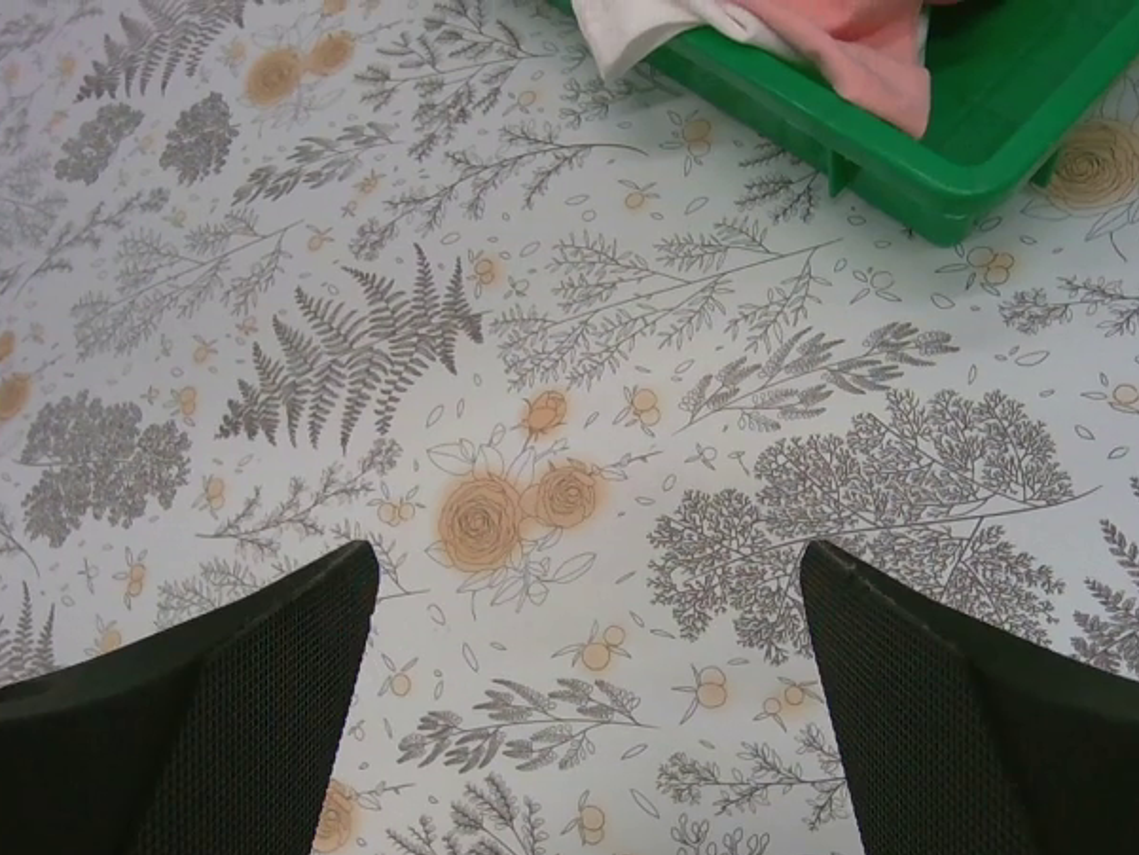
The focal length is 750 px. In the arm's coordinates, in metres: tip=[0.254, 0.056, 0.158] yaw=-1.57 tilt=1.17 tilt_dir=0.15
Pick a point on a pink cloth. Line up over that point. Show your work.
Pink cloth: pixel (861, 42)
Spot straight below the gripper: (717, 612)
Gap right in the image ~ 0.069 m
Gap up in the image ~ 0.200 m
Image right, in the arm's axes = (cos(yaw), sin(yaw)) = (cos(-1.57), sin(-1.57)) = (0.001, -1.000)
Image up, in the arm's axes = (-sin(yaw), cos(yaw)) = (1.000, 0.001)
Move = gap right * image right + gap up * image up = 0.069 * (0.001, -1.000) + 0.200 * (1.000, 0.001) = (0.200, -0.069) m
Target = tip + move = (0.254, 0.056) + (0.200, -0.069) = (0.454, -0.013) m
Distance to move = sqrt(0.200**2 + (-0.069)**2) = 0.212 m
Lined up to begin with (within 0.02 m)? 0.212 >= 0.02, so no
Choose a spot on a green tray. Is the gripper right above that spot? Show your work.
Green tray: pixel (1020, 67)
Spot straight below the gripper: (717, 612)
Gap right in the image ~ 0.131 m
Gap up in the image ~ 0.211 m
Image right, in the arm's axes = (cos(yaw), sin(yaw)) = (cos(-1.57), sin(-1.57)) = (0.001, -1.000)
Image up, in the arm's axes = (-sin(yaw), cos(yaw)) = (1.000, 0.001)
Move = gap right * image right + gap up * image up = 0.131 * (0.001, -1.000) + 0.211 * (1.000, 0.001) = (0.211, -0.131) m
Target = tip + move = (0.254, 0.056) + (0.211, -0.131) = (0.465, -0.075) m
Distance to move = sqrt(0.211**2 + (-0.131)**2) = 0.248 m
Lined up (within 0.02 m)? 0.248 >= 0.02, so no
